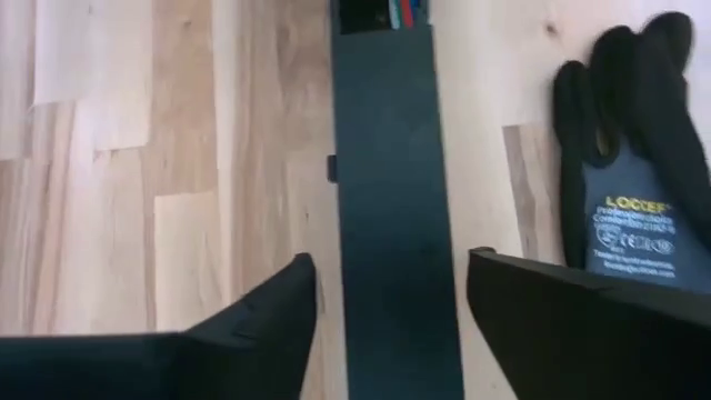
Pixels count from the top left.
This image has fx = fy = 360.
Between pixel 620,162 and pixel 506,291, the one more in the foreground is pixel 506,291.
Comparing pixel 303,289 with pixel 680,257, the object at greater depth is pixel 680,257.
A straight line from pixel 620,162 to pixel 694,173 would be 0.033 meters long.
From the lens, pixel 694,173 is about 0.186 meters away.
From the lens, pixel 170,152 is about 0.235 meters away.
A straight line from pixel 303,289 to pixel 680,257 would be 0.212 meters long.
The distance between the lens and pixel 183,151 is 0.234 meters.
